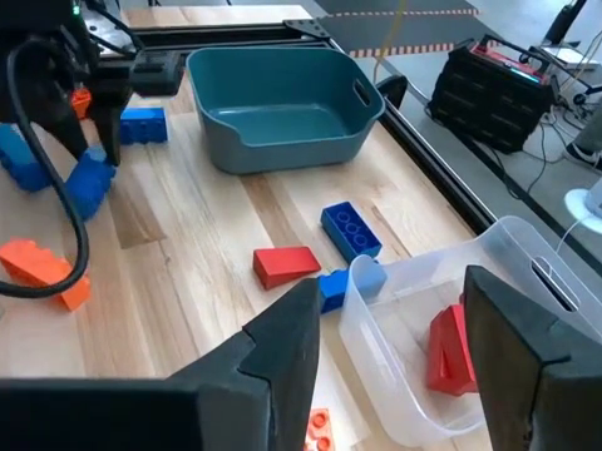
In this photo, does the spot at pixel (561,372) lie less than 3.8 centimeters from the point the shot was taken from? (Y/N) N
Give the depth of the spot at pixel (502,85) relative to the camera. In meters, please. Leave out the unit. 1.877
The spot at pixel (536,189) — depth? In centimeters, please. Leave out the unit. 193.2
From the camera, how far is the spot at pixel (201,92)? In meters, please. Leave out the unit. 0.500
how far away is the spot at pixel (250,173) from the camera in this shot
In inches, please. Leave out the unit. 18.5
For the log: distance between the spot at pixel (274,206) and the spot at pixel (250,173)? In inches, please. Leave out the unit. 2.2
